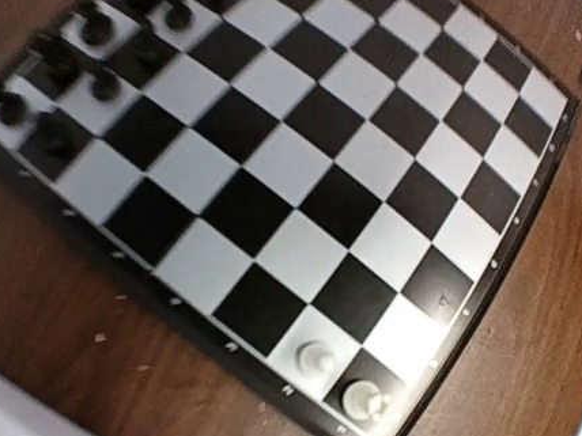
the spot at pixel (524, 121) / the spot at pixel (369, 198) distance (inches): 5
3D dist the spot at pixel (22, 348) to the spot at pixel (135, 75) (inches): 6
camera depth of the spot at pixel (135, 75) (inches): 9
the spot at pixel (524, 121) range from camera (inches): 10
the spot at pixel (352, 19) depth (from camera) (inches): 10
